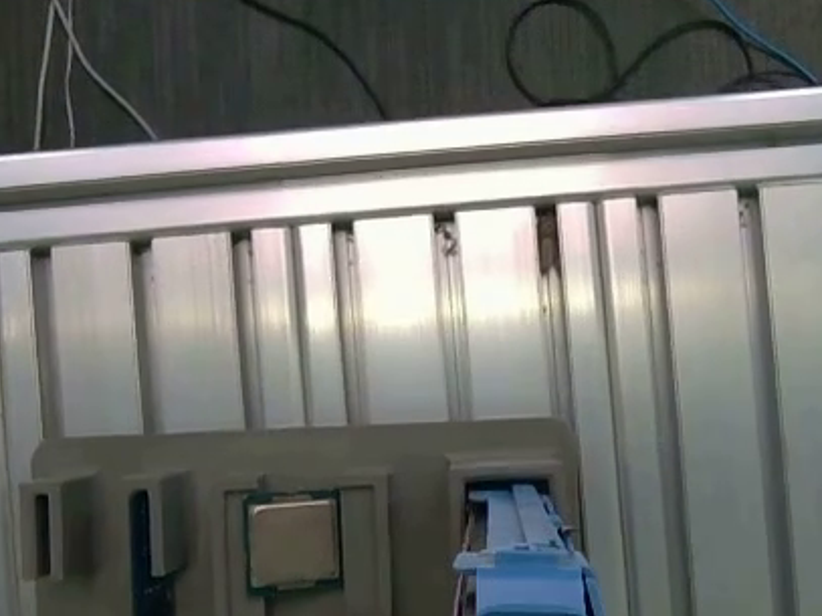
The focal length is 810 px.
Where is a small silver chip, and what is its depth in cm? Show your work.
Location: (289, 534)
Opposite edges: (248, 547), (339, 540)
Size in the image = √((339 - 248)² + (547 - 540)²) = 91 px
Actual size ≈ 3.3 cm
Depth = focal length × actual size / size in the image = 810 × 3.3 / 91 = 29.4 cm
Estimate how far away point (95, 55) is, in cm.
116.8
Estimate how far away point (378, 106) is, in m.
1.164
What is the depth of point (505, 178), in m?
0.315
